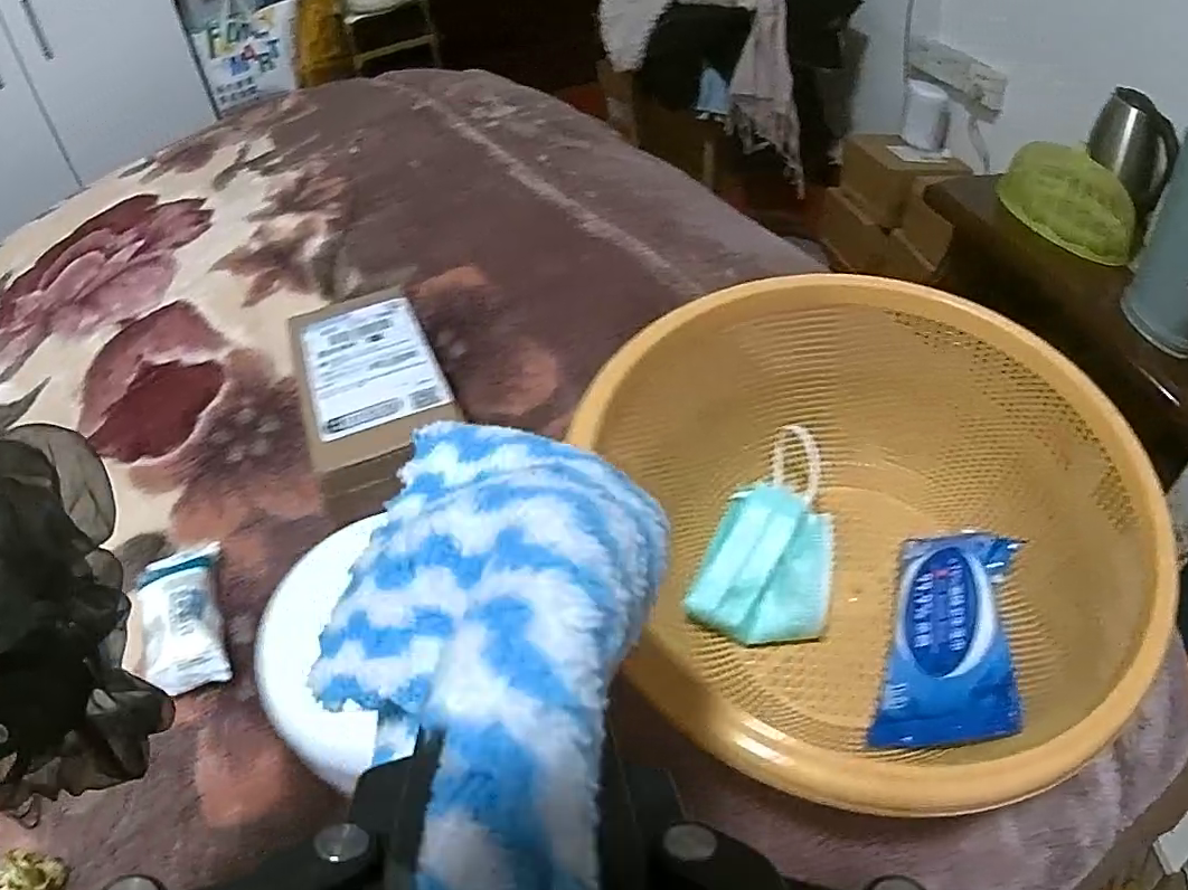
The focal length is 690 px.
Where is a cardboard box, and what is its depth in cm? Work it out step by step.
Position in the image: (370, 378)
Endpoints: (303, 425), (444, 378)
Span in pixels = sqrt((444 - 303)^2 + (425 - 378)^2) = 149 px
Actual span: about 8.7 cm
Distance from the camera = focal length * actual span / span in pixels = 690 * 8.7 / 149 = 40.3 cm
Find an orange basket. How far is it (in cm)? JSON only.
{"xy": [942, 418], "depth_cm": 32.2}
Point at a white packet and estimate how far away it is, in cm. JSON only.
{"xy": [178, 589], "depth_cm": 37.2}
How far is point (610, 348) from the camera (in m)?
0.466
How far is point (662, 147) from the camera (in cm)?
165.3
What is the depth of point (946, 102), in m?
1.033
